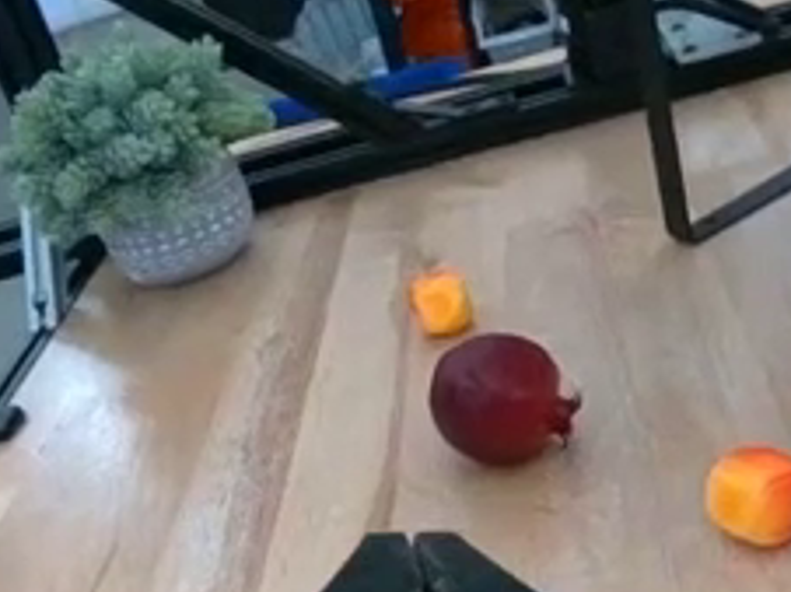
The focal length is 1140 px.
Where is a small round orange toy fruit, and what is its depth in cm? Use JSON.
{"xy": [761, 495], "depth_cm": 33.1}
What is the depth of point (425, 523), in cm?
40.7
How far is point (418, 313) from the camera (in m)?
0.555
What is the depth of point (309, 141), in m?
0.770
